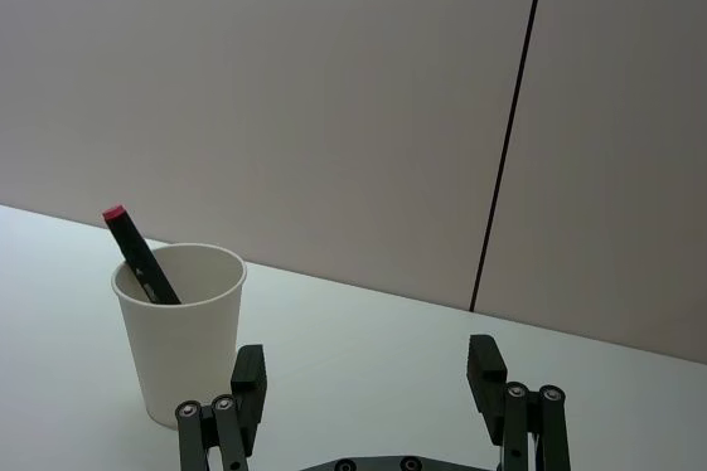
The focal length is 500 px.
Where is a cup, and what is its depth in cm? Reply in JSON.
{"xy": [183, 336], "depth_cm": 31.2}
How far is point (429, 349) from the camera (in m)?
0.46
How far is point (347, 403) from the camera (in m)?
0.39
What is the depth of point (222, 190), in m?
0.56
